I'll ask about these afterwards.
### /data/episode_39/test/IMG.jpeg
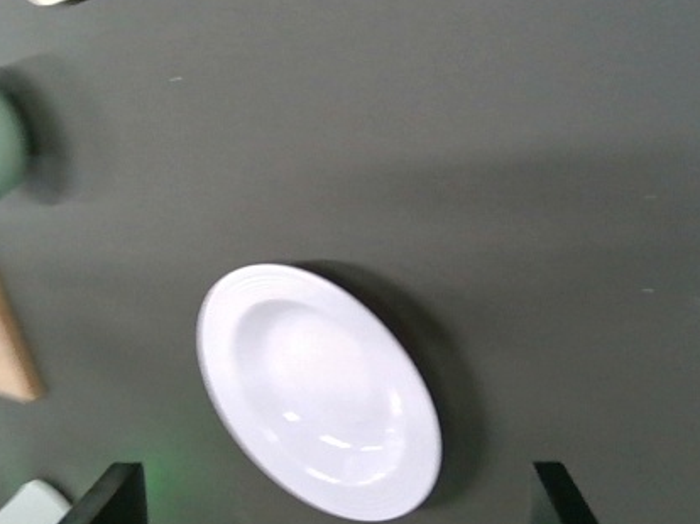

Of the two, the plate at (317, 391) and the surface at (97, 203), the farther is the surface at (97, 203).
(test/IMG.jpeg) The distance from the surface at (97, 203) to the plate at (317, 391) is 0.27 m.
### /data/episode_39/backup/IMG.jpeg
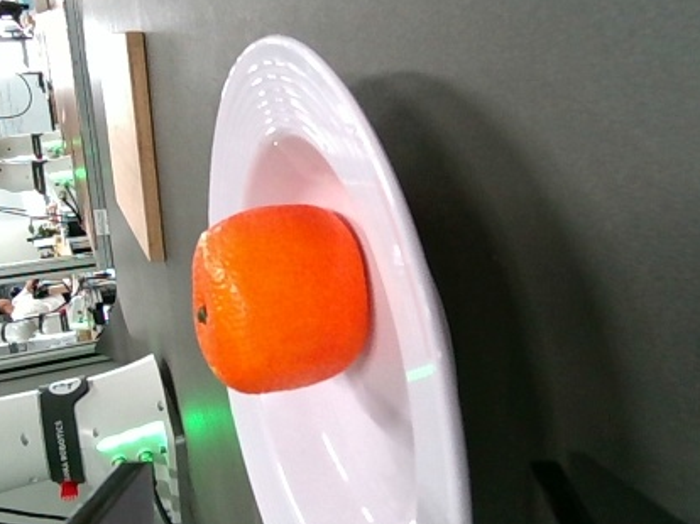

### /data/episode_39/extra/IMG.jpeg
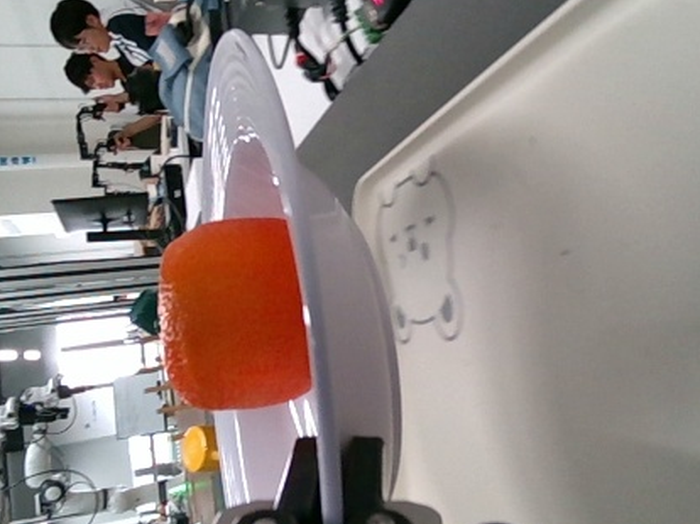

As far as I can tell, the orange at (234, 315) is 0.20 m from the camera.
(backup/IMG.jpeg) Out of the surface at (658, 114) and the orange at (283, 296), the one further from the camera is the orange at (283, 296).
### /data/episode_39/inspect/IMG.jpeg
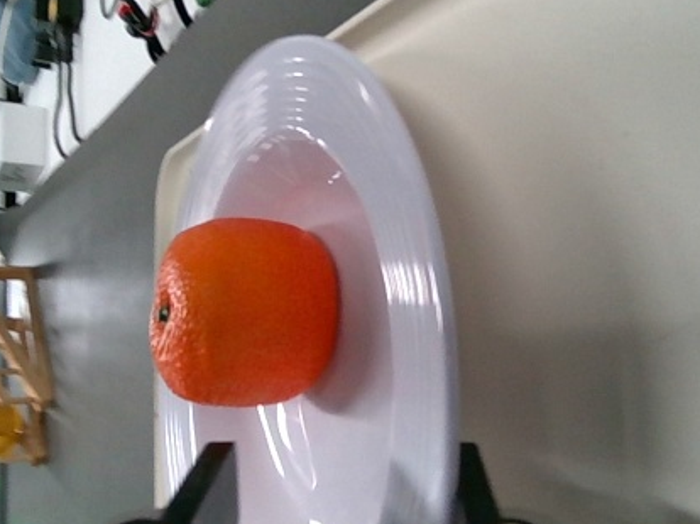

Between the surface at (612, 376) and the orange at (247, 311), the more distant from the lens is the orange at (247, 311).
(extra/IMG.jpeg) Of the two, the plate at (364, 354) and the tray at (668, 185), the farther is the tray.
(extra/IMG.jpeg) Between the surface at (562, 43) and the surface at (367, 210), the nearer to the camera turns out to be the surface at (562, 43).
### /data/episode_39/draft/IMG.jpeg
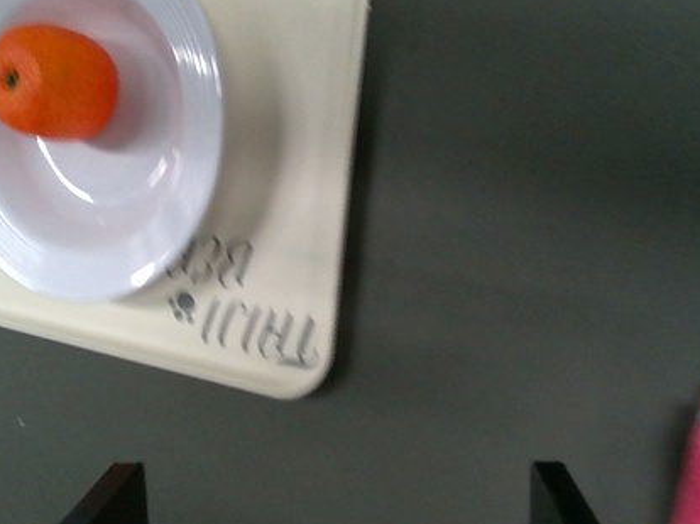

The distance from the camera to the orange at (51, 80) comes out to 0.37 m.
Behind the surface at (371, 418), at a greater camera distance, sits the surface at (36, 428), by 0.10 m.
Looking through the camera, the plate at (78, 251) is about 0.42 m away.
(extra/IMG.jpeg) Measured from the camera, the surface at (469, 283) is 0.32 m away.
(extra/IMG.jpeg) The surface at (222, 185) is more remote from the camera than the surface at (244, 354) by 0.05 m.
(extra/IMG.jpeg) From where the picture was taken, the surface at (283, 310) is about 0.21 m away.
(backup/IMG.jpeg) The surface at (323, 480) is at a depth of 0.27 m.
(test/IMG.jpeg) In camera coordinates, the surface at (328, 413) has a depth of 0.52 m.
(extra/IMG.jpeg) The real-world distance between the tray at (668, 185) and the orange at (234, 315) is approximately 0.14 m.
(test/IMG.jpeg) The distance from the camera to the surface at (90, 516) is 0.13 m.
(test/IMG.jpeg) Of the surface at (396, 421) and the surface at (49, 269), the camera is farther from the surface at (49, 269).
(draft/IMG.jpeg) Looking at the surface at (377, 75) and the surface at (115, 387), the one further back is the surface at (115, 387).
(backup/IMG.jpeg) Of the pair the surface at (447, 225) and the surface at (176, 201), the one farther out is the surface at (176, 201).
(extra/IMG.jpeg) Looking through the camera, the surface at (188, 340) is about 0.20 m away.
